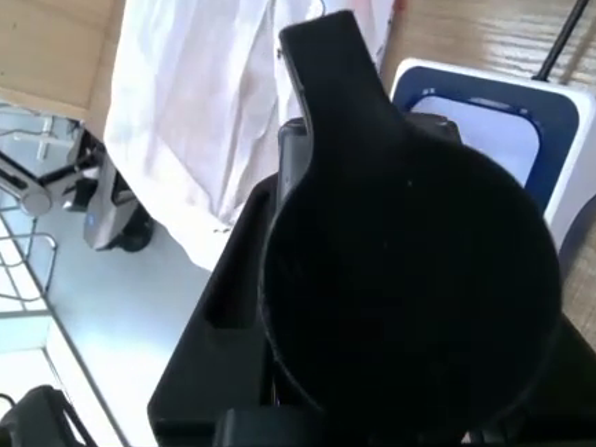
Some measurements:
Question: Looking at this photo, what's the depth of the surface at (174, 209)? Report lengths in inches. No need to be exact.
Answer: 13

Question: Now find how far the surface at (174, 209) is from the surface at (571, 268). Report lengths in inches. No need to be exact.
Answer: 10

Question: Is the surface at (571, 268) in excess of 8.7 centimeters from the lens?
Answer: yes

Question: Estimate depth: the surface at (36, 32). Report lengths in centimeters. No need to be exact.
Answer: 59

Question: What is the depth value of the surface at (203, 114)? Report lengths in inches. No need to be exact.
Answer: 16

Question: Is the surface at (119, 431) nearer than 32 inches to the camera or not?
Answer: no

